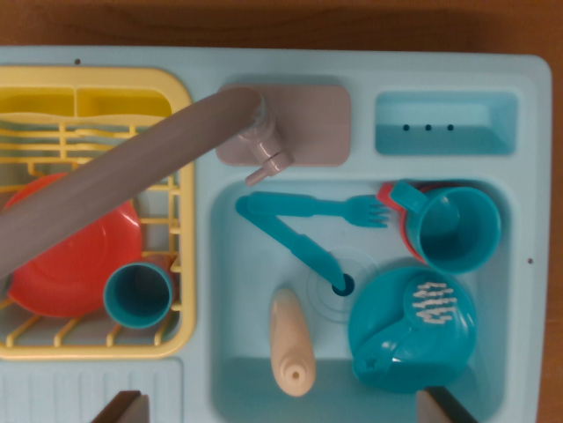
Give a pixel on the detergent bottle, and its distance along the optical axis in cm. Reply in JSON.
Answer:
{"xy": [291, 342], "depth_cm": 34.1}

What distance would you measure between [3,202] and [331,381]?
26.7 cm

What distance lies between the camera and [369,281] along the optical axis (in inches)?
16.67

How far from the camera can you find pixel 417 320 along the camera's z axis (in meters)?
0.398

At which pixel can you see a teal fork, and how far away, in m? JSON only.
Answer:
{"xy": [352, 210], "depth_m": 0.413}

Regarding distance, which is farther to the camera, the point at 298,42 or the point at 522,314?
the point at 298,42

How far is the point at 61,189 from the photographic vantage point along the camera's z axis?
0.170 meters

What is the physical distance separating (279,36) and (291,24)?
0.014m

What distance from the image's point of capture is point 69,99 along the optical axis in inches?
14.13

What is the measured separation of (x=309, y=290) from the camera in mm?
422

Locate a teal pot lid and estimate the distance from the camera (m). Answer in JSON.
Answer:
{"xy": [411, 327], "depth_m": 0.403}

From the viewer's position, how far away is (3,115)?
0.349 m

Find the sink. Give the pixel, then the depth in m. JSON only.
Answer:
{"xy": [230, 388], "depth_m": 0.398}

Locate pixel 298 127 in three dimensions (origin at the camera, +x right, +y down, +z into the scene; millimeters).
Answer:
(8, -55, 330)

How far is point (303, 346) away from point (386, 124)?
0.170 m

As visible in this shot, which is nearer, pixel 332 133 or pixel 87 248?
pixel 332 133

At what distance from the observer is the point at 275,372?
0.334 metres

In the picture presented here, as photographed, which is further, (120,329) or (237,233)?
(237,233)

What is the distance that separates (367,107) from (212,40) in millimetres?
163

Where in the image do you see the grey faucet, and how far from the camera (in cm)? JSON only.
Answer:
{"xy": [123, 181], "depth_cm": 17.7}

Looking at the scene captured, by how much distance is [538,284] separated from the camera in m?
0.364

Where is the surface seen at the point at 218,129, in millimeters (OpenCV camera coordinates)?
(-24, -32, 197)

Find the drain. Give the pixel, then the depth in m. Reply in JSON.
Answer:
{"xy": [348, 287], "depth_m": 0.424}
